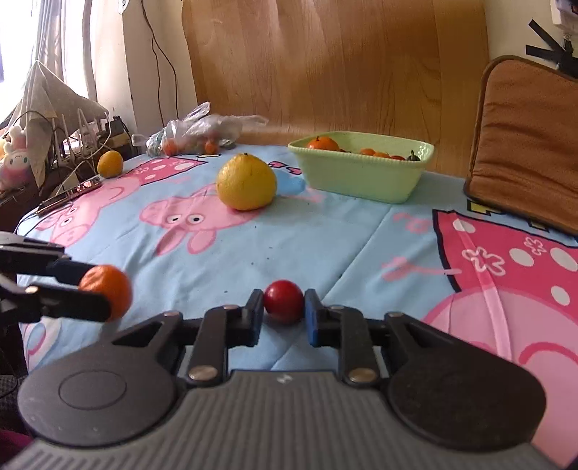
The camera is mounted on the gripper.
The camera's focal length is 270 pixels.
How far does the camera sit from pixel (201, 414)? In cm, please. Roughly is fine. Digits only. 4
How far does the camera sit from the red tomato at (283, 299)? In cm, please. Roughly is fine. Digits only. 11
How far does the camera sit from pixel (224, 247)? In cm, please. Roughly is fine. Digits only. 19
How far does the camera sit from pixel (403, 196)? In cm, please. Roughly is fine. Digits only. 22
